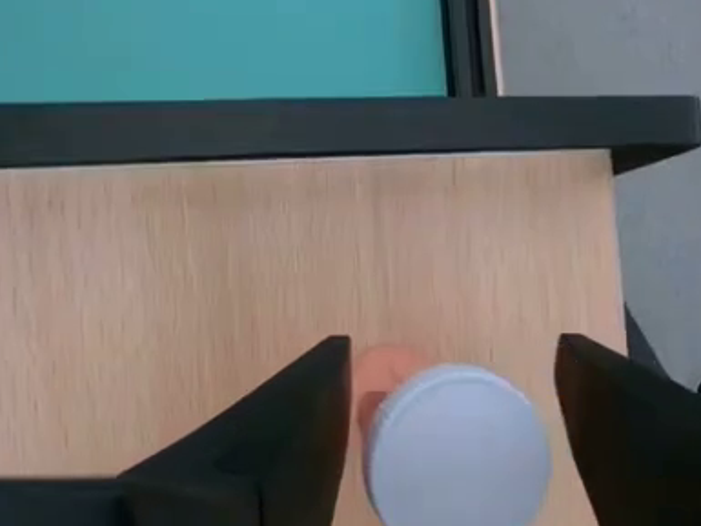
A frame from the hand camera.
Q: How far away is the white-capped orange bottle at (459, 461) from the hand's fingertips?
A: Estimated at 29 millimeters.
